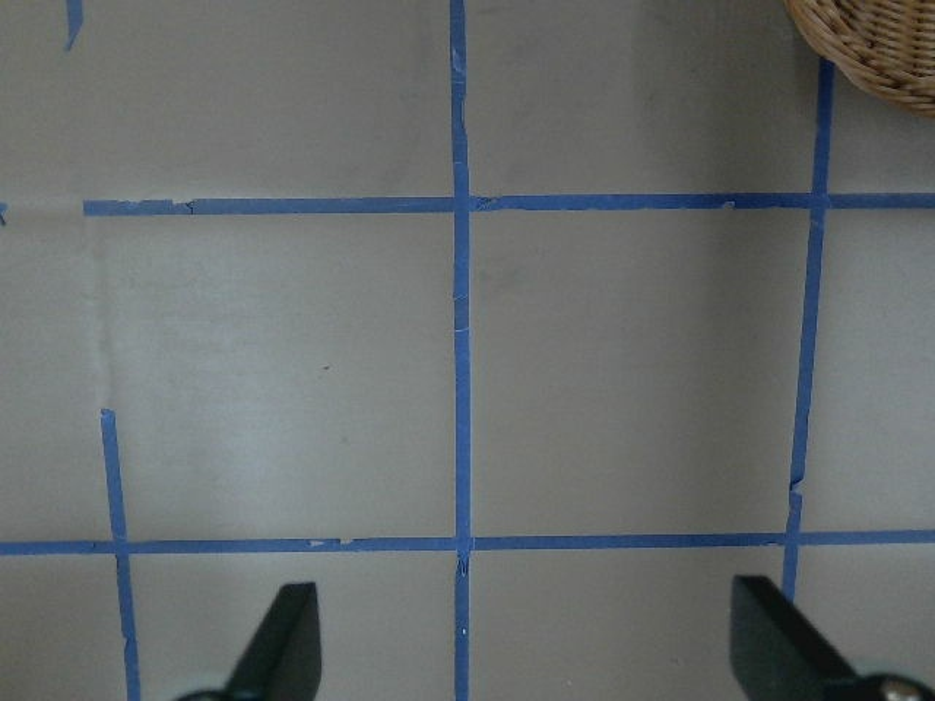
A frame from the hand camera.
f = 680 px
TCP to the wicker basket at (x=891, y=25), side/vertical/depth components in cm? Reply in plain English.
=> About 25.2 cm to the right, 23.8 cm up and 28.3 cm forward.
